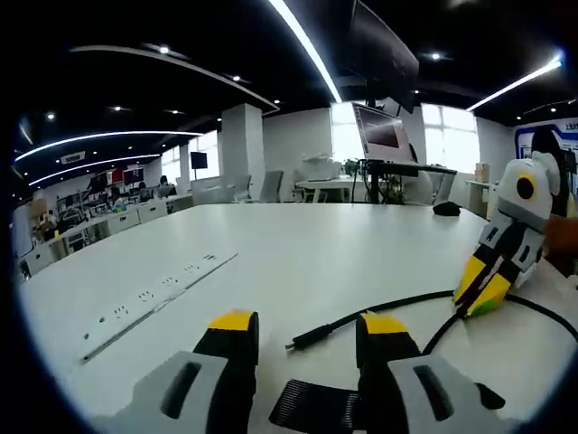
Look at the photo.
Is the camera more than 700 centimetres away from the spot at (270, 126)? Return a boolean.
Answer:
false
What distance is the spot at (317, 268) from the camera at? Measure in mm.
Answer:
232 millimetres
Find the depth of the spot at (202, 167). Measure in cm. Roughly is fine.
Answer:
339 centimetres
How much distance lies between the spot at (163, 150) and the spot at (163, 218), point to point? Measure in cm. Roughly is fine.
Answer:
648 centimetres
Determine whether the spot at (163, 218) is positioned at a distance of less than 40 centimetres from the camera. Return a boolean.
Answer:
false
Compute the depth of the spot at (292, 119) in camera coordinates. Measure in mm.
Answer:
4538 millimetres
